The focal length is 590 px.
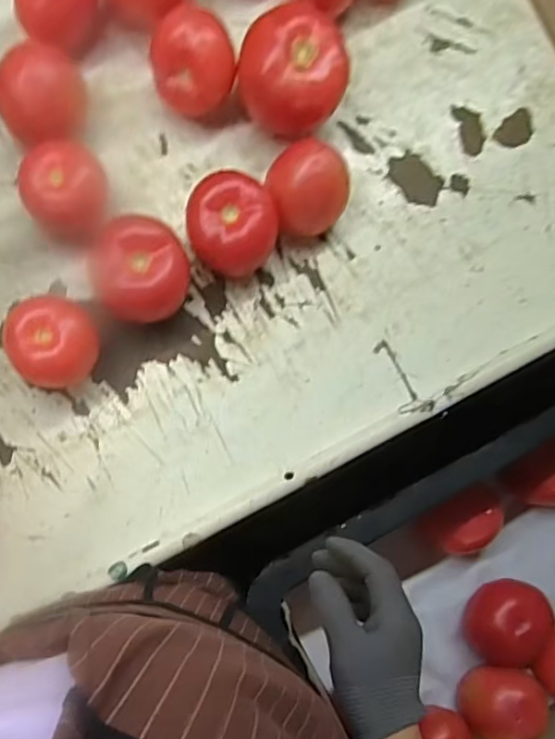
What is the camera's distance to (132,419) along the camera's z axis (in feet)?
1.651

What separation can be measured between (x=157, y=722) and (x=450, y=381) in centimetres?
43.4

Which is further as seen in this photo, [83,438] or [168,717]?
[83,438]

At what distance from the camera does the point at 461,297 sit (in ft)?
1.898

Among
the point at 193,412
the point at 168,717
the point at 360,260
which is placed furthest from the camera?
the point at 360,260

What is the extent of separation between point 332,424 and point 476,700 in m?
0.335

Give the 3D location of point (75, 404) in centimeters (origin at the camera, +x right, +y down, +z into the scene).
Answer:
(-17.5, 3.7, 49.8)

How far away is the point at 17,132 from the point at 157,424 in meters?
0.254

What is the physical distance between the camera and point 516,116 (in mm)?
627

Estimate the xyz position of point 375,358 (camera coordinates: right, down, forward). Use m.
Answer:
(0.084, 0.000, 0.552)

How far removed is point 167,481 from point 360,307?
0.232 m

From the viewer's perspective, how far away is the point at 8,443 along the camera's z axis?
48.2 centimetres

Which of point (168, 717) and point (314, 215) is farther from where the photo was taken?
point (314, 215)

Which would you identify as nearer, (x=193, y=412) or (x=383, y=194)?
(x=193, y=412)

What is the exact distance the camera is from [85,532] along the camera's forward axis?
47.5 centimetres

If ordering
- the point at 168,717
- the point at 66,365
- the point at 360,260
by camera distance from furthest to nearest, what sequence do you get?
1. the point at 360,260
2. the point at 66,365
3. the point at 168,717

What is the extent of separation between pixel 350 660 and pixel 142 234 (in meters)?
0.343

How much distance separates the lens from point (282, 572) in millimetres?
463

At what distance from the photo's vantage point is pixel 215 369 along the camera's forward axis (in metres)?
0.526

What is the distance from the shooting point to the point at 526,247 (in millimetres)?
601

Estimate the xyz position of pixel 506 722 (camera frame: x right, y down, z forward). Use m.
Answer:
(0.229, 0.358, 0.541)

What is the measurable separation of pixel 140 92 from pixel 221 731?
0.531 meters

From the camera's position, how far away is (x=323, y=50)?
53.3 centimetres
